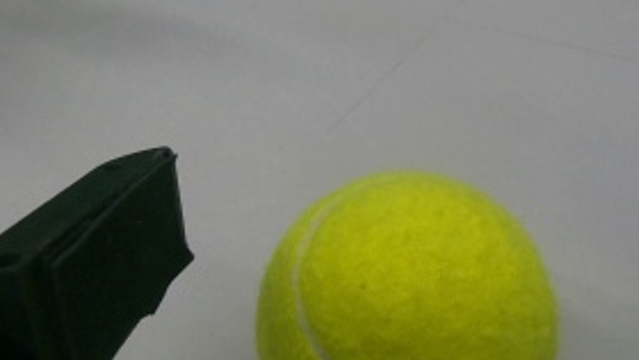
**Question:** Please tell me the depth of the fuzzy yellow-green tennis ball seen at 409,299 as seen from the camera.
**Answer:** 8.3 centimetres

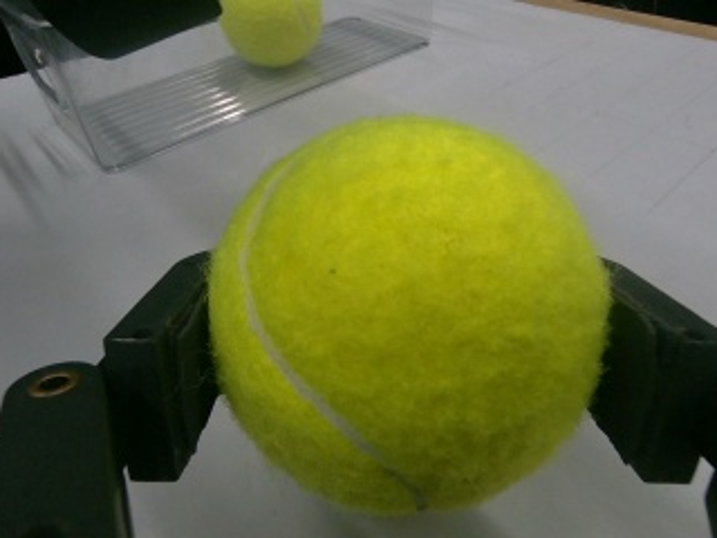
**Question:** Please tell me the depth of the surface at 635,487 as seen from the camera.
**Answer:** 12.3 centimetres

